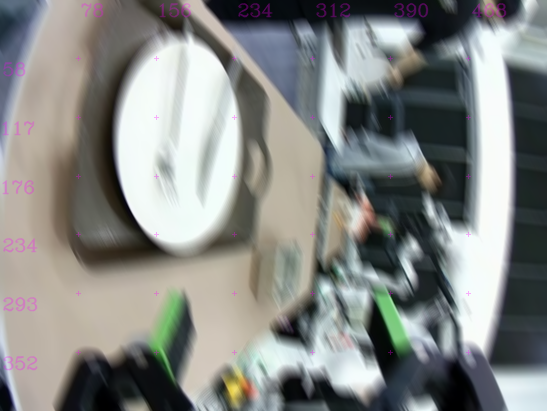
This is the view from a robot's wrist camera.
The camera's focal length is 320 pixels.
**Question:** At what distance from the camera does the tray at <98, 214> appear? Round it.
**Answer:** 0.3 metres

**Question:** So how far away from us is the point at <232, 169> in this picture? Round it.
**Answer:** 0.5 metres

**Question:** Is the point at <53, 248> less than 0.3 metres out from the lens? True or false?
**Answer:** True

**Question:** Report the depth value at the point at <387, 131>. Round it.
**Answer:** 4.4 metres

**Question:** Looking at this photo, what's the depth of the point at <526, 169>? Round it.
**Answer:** 3.4 metres

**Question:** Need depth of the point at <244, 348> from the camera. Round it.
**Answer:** 0.6 metres

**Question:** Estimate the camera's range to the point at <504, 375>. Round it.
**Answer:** 3.2 metres

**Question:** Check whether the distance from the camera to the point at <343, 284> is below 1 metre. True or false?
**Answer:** False

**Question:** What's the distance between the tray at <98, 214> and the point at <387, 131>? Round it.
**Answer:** 4.6 metres

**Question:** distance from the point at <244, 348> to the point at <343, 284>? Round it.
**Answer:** 1.8 metres

